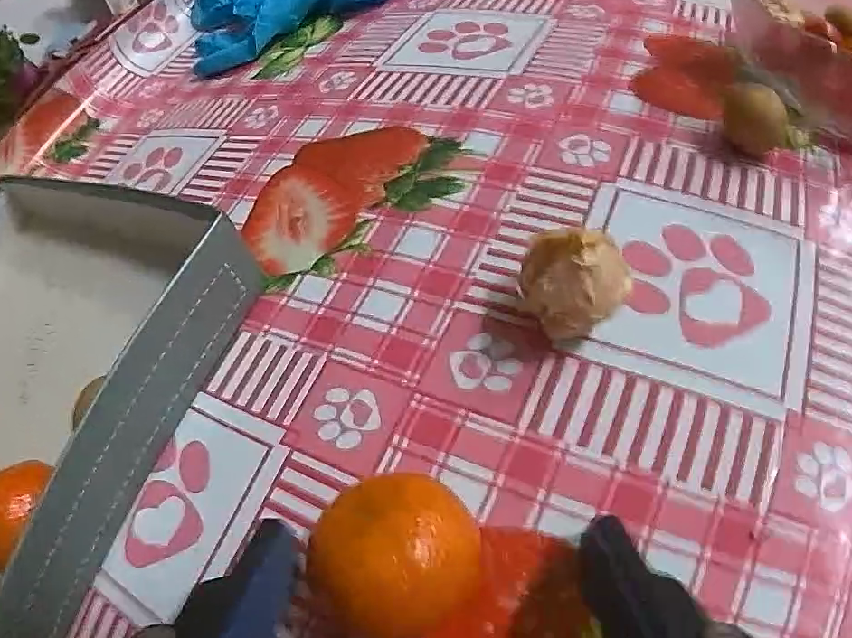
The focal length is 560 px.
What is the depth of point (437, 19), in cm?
25.4
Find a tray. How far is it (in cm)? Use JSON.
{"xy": [76, 283], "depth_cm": 20.6}
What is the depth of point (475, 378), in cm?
15.0
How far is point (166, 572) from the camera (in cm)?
14.1
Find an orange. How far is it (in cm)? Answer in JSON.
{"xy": [392, 556], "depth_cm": 10.1}
